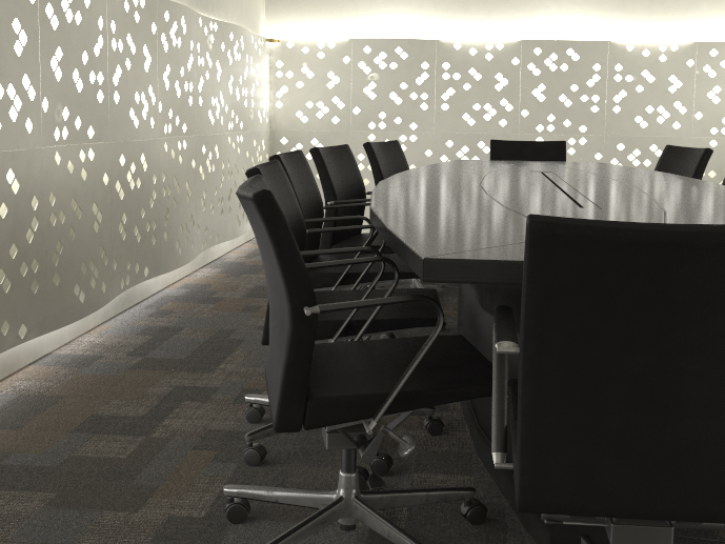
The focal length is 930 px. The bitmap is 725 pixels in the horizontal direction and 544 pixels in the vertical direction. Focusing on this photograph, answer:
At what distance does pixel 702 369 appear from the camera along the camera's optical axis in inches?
52.2

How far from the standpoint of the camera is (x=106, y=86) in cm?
374

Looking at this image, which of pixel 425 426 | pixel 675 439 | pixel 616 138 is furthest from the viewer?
pixel 616 138

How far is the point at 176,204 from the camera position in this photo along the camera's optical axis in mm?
4674

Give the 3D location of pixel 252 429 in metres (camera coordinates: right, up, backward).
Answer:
(-0.31, -0.44, -2.67)

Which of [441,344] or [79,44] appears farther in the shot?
[79,44]

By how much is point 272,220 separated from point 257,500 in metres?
0.71

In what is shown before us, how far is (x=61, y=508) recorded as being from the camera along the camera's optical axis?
84.5 inches

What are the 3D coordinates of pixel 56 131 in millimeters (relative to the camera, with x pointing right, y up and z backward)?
(-1128, 521, -3447)

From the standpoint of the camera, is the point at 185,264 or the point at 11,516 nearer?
the point at 11,516

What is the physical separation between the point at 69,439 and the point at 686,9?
5363 mm

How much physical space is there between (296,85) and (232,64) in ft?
3.52

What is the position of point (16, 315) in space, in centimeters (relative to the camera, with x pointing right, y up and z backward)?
(-114, -14, -312)

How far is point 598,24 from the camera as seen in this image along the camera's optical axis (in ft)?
21.2

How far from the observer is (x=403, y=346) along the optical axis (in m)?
2.04

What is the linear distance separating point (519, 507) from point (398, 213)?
98 centimetres

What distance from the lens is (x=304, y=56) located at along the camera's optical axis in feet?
21.7

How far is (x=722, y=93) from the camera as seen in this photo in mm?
6293

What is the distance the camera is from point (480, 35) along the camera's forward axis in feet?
21.5

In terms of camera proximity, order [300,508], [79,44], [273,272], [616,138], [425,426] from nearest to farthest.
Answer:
[273,272]
[300,508]
[425,426]
[79,44]
[616,138]

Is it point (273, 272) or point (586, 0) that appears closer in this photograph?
point (273, 272)

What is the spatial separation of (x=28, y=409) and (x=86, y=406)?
16cm

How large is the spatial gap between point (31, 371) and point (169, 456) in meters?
0.99
